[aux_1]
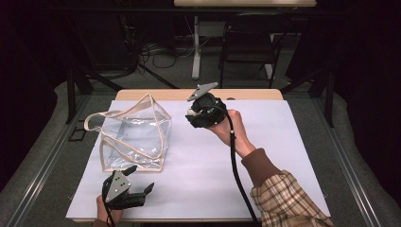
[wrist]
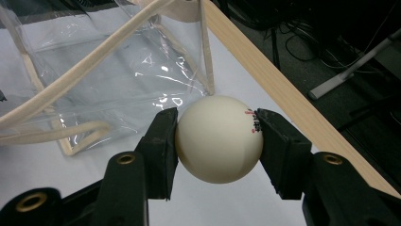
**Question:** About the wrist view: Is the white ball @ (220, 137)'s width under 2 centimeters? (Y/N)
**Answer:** N.

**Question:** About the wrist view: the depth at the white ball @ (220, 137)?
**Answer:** Around 8.1 centimeters.

